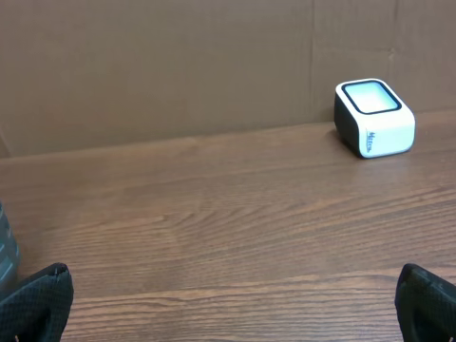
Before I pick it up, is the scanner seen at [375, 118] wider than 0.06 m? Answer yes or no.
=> yes
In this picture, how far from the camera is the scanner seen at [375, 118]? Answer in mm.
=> 458
